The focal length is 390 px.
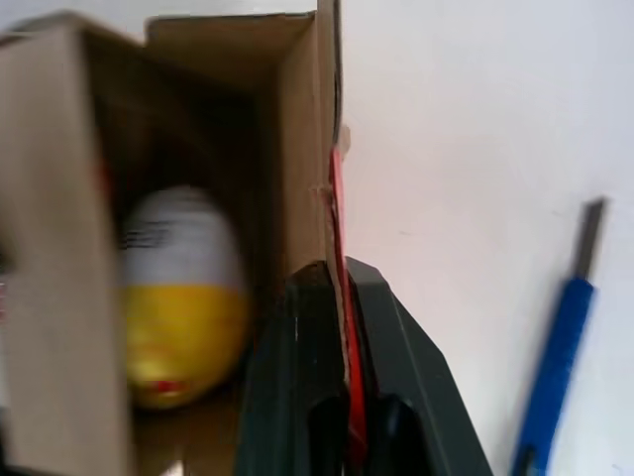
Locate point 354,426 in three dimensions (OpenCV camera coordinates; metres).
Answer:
(0.007, 0.030, 0.061)

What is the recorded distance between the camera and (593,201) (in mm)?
189

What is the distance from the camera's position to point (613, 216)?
7.40 inches

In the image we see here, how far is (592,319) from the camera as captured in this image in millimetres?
192

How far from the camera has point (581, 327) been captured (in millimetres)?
184

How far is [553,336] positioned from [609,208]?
0.068 m

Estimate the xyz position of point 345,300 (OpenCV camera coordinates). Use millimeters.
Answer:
(6, 12, 70)

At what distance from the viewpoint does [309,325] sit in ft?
0.211

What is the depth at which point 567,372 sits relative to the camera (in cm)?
18.5

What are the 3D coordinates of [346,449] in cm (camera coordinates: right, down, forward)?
(0.6, 3.4, 6.1)

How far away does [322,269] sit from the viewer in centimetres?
7.8

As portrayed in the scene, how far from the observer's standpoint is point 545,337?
19.5 cm

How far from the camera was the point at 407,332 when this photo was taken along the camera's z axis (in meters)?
0.067
